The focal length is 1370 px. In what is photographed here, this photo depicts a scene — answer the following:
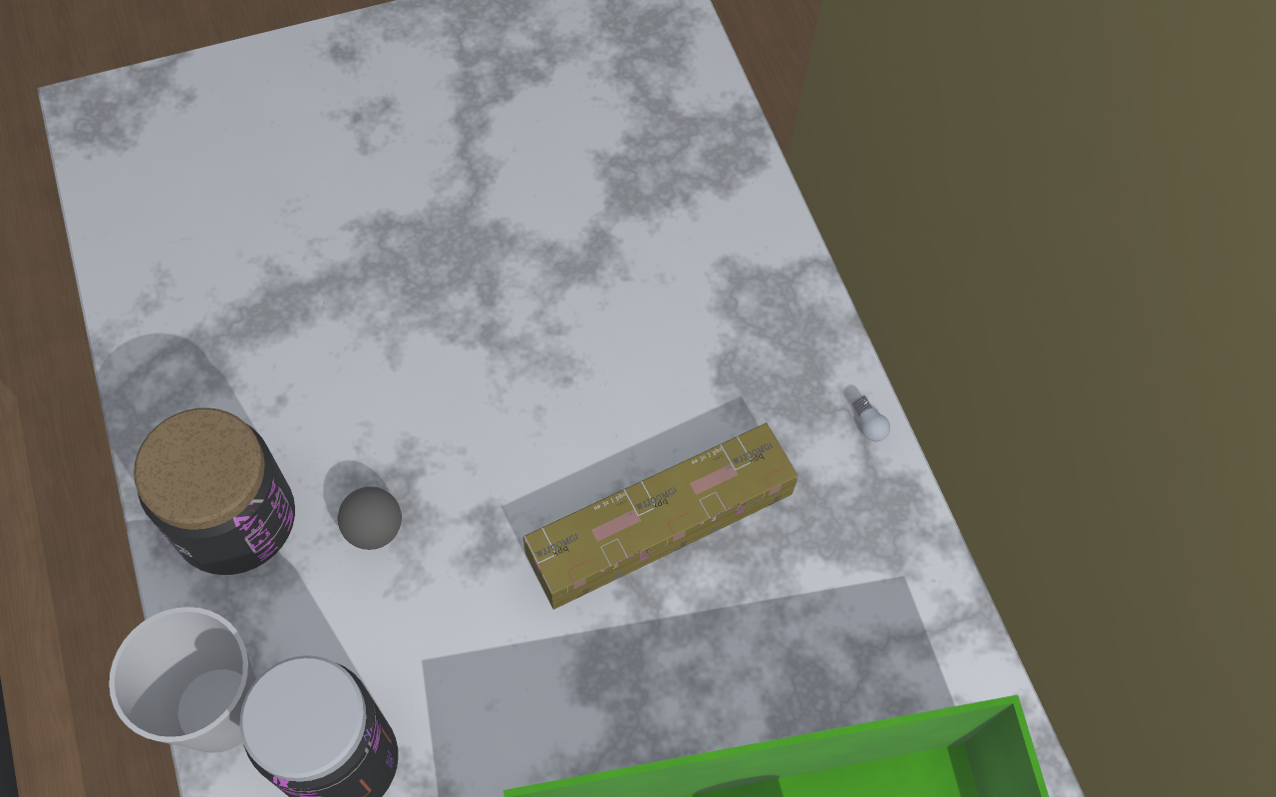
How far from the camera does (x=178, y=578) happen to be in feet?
3.062

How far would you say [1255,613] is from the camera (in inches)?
36.97

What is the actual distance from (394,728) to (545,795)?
0.157 metres

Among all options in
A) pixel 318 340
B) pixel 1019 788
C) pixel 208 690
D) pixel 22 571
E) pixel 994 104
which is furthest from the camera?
pixel 22 571

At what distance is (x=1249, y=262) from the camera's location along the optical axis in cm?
83.3

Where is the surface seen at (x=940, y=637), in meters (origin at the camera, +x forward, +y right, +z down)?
(0.931, 0.205, 0.162)

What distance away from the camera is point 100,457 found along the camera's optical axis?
1645mm

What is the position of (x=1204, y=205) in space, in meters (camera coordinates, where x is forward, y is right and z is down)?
(0.860, 0.355, -0.121)

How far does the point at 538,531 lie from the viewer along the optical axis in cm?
91.6

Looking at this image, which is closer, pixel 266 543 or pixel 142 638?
pixel 142 638

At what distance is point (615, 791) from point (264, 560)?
0.294 meters

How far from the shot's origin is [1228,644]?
98.4 cm

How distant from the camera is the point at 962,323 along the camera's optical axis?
1.268 meters

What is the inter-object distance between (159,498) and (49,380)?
94.1cm

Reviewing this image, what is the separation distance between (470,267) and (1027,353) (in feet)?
1.556

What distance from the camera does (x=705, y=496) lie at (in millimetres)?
930

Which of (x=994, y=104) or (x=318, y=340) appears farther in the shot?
(x=994, y=104)
